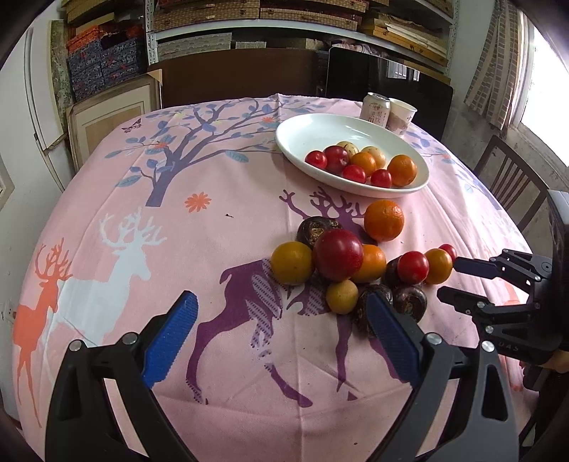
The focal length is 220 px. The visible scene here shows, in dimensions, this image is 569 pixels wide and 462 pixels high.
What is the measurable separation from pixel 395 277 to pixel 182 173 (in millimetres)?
294

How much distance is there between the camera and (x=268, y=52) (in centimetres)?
81.6

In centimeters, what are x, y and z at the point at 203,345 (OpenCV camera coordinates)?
(-6.1, 8.7, 14.7)

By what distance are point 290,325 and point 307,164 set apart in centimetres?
17.7

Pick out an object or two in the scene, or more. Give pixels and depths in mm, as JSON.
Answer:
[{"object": "piled fruit", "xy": [338, 259], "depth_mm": 153}]

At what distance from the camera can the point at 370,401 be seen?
4.72 inches

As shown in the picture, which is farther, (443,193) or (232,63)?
(232,63)

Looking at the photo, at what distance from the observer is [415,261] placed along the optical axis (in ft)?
0.507

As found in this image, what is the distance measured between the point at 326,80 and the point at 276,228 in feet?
3.499

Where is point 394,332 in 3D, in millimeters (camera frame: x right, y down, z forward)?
(48, 42, 77)

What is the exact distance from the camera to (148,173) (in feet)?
0.923

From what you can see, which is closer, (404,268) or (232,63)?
(404,268)

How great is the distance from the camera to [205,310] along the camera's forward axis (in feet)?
0.546

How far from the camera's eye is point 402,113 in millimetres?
380

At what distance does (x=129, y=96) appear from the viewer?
0.747 m

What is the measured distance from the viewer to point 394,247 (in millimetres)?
221

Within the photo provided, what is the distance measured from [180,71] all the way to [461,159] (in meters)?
1.902

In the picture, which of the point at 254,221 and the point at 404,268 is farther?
the point at 254,221
